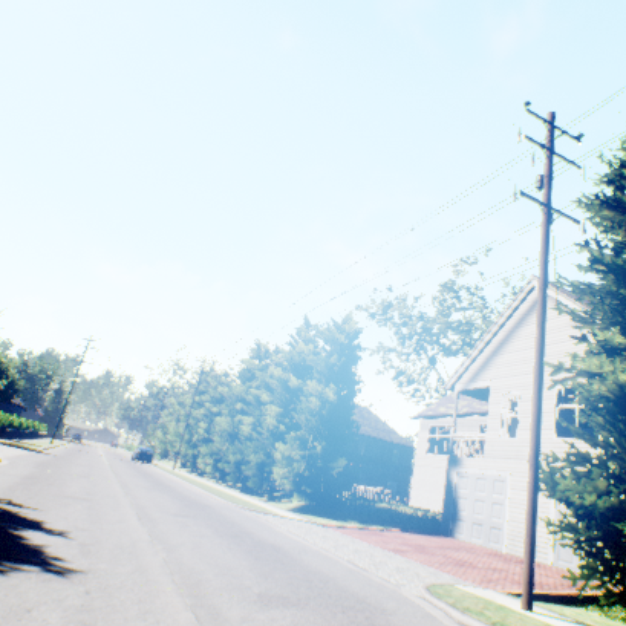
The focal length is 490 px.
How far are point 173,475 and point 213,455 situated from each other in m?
3.89

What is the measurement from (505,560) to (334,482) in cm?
1001

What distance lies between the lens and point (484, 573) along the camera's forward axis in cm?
1381

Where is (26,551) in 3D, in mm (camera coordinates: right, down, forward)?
(-3703, 3114, 6489)

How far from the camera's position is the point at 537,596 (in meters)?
11.6

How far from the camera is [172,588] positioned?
20.0 ft

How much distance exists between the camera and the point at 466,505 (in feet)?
70.4

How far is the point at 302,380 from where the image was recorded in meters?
31.8

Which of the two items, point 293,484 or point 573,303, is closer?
point 573,303

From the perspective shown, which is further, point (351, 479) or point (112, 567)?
point (351, 479)

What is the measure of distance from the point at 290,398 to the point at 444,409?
34.9ft

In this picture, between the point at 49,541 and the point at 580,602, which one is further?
the point at 580,602

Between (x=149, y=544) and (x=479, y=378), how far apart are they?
711 inches

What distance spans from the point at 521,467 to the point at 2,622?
19.0 meters

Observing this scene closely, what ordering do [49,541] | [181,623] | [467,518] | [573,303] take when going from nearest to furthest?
[181,623], [49,541], [573,303], [467,518]

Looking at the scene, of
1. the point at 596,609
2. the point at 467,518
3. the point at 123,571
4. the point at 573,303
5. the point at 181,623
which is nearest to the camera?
the point at 181,623

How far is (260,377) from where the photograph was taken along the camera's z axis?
120 ft

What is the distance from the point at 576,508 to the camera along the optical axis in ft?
31.9

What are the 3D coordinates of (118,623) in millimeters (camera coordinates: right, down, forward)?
(-1774, 2860, 4569)

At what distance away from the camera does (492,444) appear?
21079 millimetres

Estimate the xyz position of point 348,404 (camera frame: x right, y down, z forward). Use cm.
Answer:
(201, 514, 2713)

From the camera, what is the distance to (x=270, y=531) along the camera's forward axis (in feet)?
46.3

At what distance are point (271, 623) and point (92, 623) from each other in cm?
198
